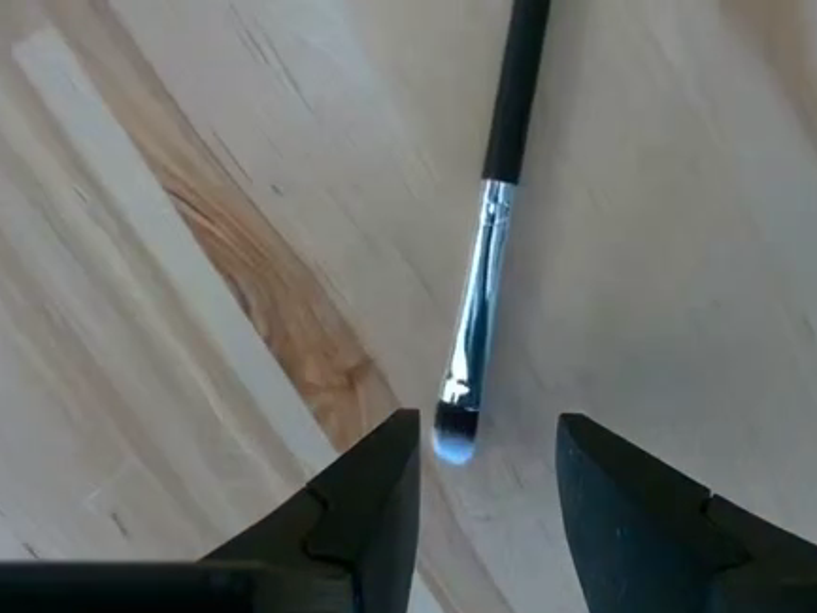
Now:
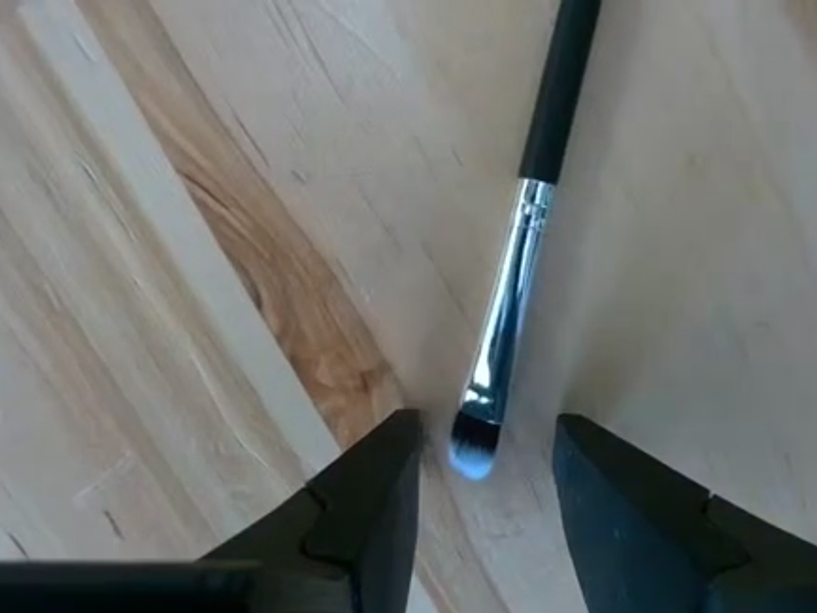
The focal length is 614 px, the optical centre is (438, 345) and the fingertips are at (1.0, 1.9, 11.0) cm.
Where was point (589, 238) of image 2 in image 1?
[553, 232]
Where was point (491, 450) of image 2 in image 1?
[471, 435]
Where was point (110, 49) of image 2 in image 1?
[100, 87]
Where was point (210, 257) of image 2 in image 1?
[201, 270]
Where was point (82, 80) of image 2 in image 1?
[74, 114]
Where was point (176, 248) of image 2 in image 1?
[168, 262]
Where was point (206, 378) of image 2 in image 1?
[203, 381]
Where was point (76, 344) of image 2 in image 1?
[79, 357]
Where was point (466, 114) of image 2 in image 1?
[430, 122]
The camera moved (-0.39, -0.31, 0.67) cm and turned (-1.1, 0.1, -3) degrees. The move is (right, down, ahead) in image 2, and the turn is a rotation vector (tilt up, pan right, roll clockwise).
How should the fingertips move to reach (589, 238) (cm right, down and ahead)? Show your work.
Match in image 1: (553, 232)
Lens distortion: small
Corrected for the turn = (553, 232) rotated by (1.1, -0.1, 3) degrees = (558, 226)
Parallax in x = 558 - 589 = -31 px
Pixels from centre = 558 - 438 = 120 px
Depth = (focal length * move right - pixels from centre * move ahead) / parallax = (614 * (-0.39) - 120 * 0.67) / (-31) = (-239.46 - 80.4) / (-31) = -319.86 / (-31) = 10.3 cm
Right of the camera = (x - centre x) * depth / focal length = (589 - 438) * 10.3 / 614 = 2.5 cm
Down from the camera = (y - centre y) * depth / focal length = (238 - 345) * 10.3 / 614 = -1.8 cm
From the fingertips = (right, down, depth) - fingertips = (2.5, -1.8, 10.3) - (1.0, 1.9, 11.0) = (1.5, -3.7, -0.7) cm
Is that point where the fingertips would close? no
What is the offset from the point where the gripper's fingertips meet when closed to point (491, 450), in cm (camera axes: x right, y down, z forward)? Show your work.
Match in image 1: (471, 435)
Lens distortion: small
Corrected for the turn = (471, 435) rotated by (1.1, -0.1, 3) degrees = (465, 425)
Parallax in x = 465 - 491 = -26 px
Pixels from centre = 465 - 438 = 27 px
Depth = (focal length * move right - pixels from centre * move ahead) / parallax = (614 * (-0.39) - 27 * 0.67) / (-26) = (-239.46 - 18.09) / (-26) = -257.55 / (-26) = 9.9 cm
Right of the camera = (x - centre x) * depth / focal length = (491 - 438) * 9.9 / 614 = 0.9 cm
Down from the camera = (y - centre y) * depth / focal length = (450 - 345) * 9.9 / 614 = 1.7 cm
From the fingertips = (right, down, depth) - fingertips = (0.9, 1.7, 9.9) - (1.0, 1.9, 11.0) = (-0.1, -0.2, -1.1) cm
Is that point where the fingertips would close? yes
